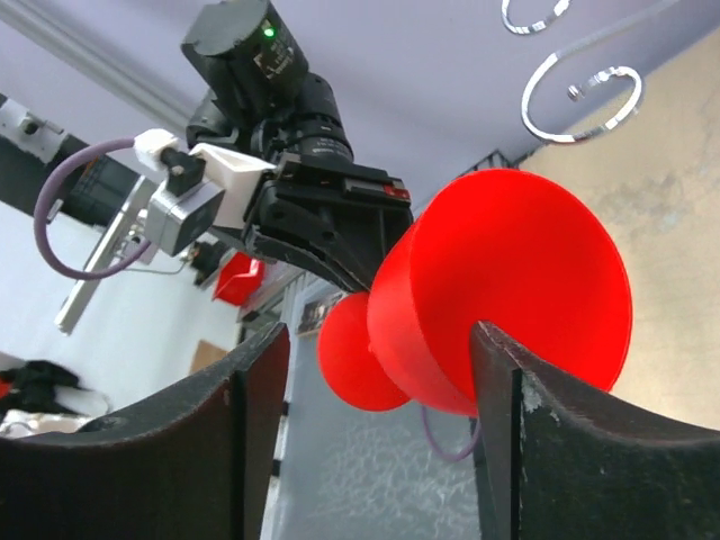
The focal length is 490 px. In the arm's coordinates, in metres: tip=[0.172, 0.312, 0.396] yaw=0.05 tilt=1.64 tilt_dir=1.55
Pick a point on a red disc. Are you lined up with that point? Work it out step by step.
Red disc: pixel (359, 383)
Where the gripper would land if it went straight down: (426, 356)
Offset right in the image: about -0.104 m
Offset up in the image: about 0.063 m, ignoring height (the point only appears below the landing spot because of the viewpoint)
Image right, in the arm's axes = (cos(yaw), sin(yaw)) = (cos(0.05), sin(0.05)) = (0.999, 0.050)
Image up, in the arm's axes = (-sin(yaw), cos(yaw)) = (-0.050, 0.999)
Move = offset right * image right + offset up * image up = -0.104 * (0.999, 0.050) + 0.063 * (-0.050, 0.999) = (-0.107, 0.058) m
Target = tip + move = (0.172, 0.312) + (-0.107, 0.058) = (0.065, 0.370) m
Distance to move = sqrt((-0.107)^2 + 0.058^2) = 0.122 m
Lined up (within 0.02 m)? 0.122 >= 0.02, so no
